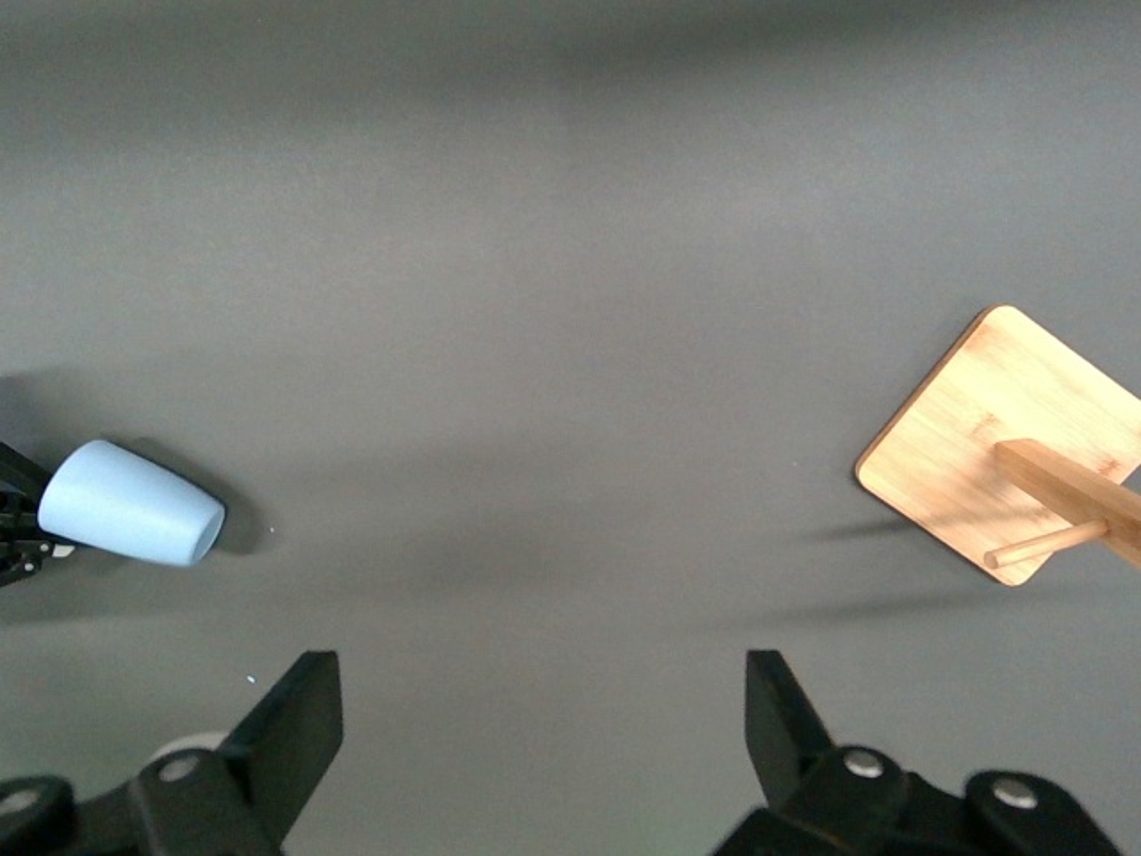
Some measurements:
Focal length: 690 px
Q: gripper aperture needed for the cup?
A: I'd estimate 3.0 inches.
